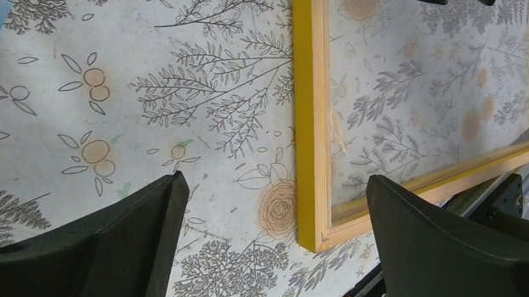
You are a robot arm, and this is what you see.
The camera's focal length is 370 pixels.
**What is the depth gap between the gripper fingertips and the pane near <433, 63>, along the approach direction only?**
7.5 inches

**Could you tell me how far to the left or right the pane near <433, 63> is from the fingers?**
right 5.7 inches

